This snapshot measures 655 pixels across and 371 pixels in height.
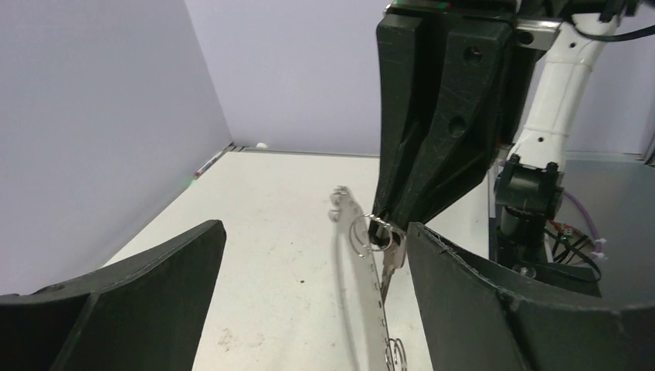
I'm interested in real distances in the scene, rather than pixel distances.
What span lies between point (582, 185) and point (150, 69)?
37.47 inches

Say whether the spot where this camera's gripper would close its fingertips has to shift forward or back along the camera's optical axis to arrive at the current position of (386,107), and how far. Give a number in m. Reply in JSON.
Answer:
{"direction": "forward", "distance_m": 0.027}

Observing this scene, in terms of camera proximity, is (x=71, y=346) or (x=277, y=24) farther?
(x=277, y=24)

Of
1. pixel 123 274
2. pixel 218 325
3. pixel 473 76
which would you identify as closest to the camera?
pixel 123 274

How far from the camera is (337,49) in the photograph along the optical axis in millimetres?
784

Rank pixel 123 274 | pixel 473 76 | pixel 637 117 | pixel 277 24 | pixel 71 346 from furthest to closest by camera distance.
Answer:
pixel 277 24, pixel 637 117, pixel 473 76, pixel 123 274, pixel 71 346

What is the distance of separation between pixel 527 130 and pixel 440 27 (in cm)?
37.3

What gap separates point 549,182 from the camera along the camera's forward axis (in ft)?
1.44

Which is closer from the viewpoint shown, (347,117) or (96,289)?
(96,289)

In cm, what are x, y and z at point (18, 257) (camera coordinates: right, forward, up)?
(-53.3, 57.3, -11.8)

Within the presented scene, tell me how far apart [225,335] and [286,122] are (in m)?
0.62

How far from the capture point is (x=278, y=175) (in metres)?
0.84

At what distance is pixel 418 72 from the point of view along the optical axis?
16.1cm

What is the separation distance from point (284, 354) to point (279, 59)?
26.99 inches

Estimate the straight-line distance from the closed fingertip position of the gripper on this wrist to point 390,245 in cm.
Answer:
5.5

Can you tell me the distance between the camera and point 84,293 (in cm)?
6.7

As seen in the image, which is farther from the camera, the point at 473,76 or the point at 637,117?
the point at 637,117

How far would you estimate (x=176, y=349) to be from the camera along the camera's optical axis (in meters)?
0.10

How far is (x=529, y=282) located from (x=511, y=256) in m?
0.50

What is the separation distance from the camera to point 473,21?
0.460 ft

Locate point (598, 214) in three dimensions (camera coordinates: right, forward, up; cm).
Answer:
(46.7, 56.6, -4.2)

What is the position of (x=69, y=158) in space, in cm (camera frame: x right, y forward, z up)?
(-49.0, 63.1, 6.1)

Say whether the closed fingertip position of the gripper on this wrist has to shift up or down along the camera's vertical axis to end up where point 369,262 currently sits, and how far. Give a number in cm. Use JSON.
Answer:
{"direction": "down", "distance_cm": 2.2}

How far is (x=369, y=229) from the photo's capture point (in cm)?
18.9

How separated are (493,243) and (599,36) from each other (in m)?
0.32

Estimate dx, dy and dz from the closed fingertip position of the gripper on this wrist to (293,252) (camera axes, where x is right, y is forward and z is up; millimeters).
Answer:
(-54, 463, -97)

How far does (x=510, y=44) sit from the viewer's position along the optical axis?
13.8 centimetres
